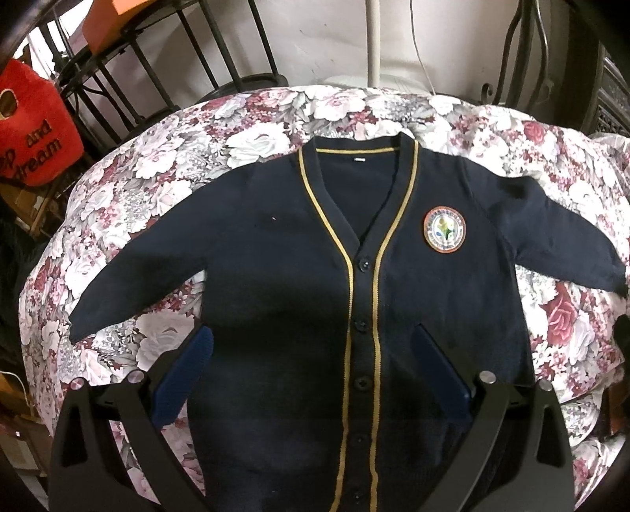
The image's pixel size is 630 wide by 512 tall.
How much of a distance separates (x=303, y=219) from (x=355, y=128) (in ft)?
0.53

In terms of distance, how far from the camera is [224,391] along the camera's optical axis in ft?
0.66

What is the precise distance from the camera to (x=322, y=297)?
0.23 meters

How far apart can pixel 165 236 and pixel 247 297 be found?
15.7cm

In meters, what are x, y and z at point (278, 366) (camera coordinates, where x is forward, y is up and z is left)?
(0.209, -0.100, 0.031)

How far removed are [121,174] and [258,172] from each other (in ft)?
1.01

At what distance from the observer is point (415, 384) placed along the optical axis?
0.561 feet

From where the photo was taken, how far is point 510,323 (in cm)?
17.4

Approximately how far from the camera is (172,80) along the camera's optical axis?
0.66 meters

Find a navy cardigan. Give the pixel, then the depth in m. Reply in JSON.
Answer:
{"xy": [299, 275], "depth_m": 0.245}

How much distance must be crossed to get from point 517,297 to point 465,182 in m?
0.15

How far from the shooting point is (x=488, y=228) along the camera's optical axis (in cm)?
22.0

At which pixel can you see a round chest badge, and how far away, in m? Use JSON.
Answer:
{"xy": [445, 229], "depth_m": 0.233}

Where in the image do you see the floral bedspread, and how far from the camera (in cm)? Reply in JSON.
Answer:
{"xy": [165, 184], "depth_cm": 32.8}

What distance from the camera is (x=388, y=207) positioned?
0.850 feet

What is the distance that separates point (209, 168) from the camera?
0.33 m

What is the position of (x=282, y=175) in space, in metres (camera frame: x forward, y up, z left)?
(0.296, 0.108, 0.037)

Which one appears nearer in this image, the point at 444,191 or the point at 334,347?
the point at 334,347

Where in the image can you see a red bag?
(31,133)

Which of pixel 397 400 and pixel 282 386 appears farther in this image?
pixel 282 386

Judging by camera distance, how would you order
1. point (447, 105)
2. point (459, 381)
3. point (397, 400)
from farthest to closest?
point (447, 105) → point (397, 400) → point (459, 381)
